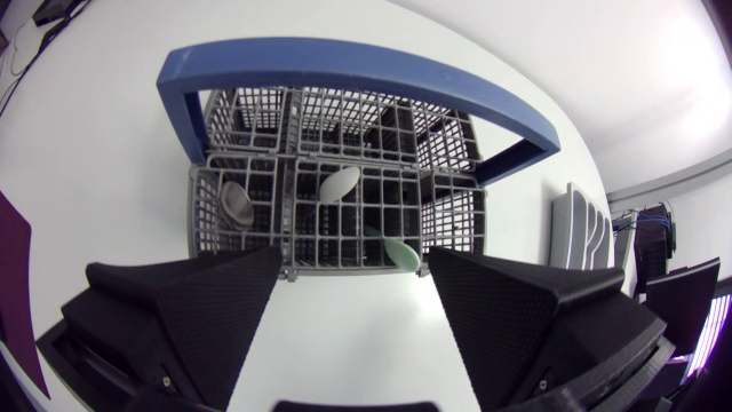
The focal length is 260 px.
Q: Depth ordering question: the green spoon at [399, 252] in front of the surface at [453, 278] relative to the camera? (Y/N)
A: N.
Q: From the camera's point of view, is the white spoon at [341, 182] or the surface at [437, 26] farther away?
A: The surface at [437, 26].
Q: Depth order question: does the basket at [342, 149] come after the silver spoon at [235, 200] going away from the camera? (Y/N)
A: Y.
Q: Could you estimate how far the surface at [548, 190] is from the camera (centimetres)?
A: 41.7 cm.
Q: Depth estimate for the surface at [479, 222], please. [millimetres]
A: 196 mm.
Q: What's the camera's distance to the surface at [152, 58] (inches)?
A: 10.0 in.
